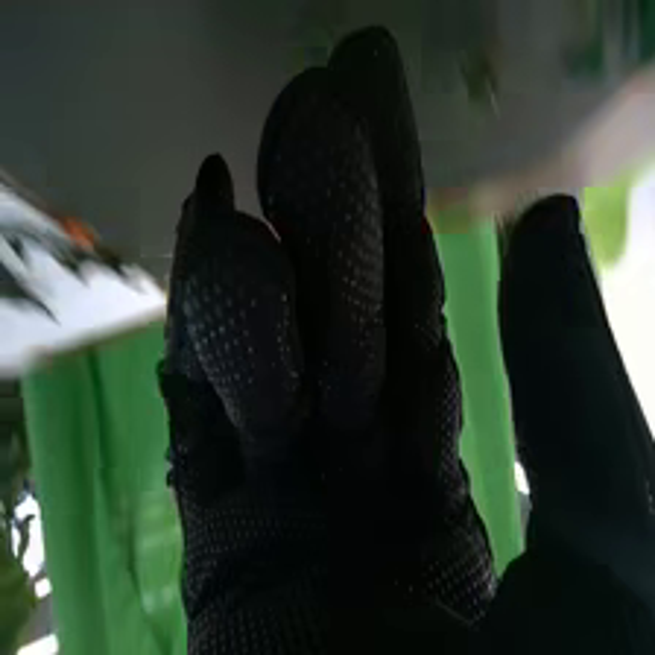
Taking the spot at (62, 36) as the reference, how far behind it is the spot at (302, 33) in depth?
~1.0 inches.
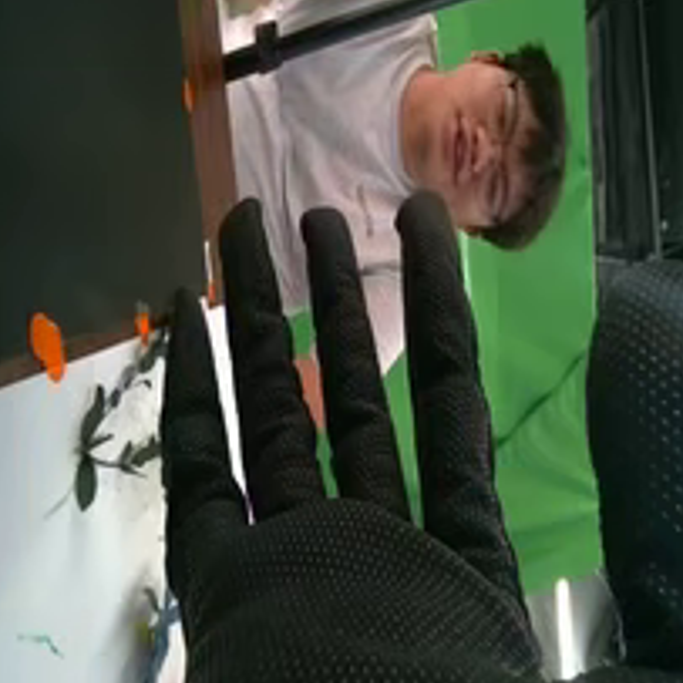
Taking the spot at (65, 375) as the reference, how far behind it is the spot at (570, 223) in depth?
~55.1 inches.
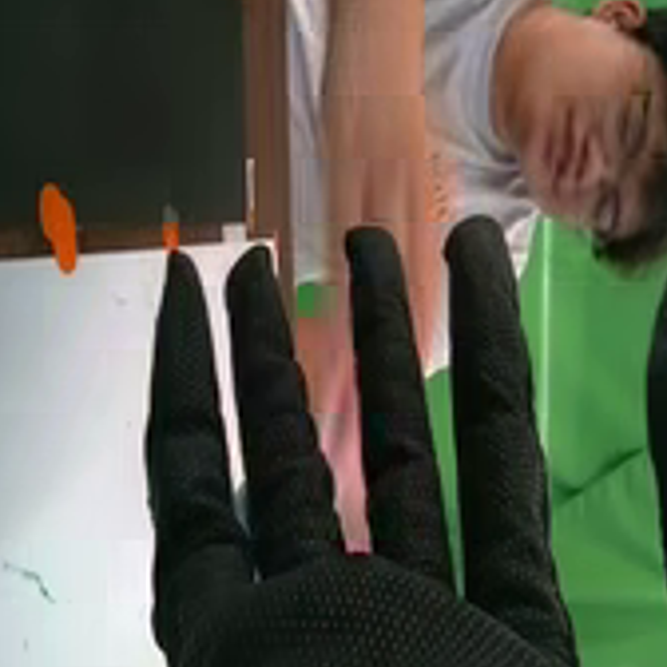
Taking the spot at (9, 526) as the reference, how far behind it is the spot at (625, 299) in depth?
~50.9 inches.
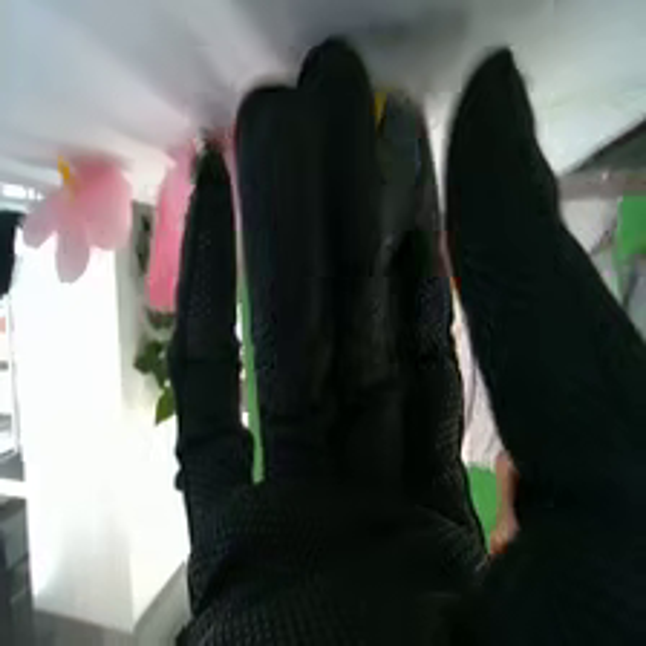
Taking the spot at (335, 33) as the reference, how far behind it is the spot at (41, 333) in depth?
~97.6 inches.
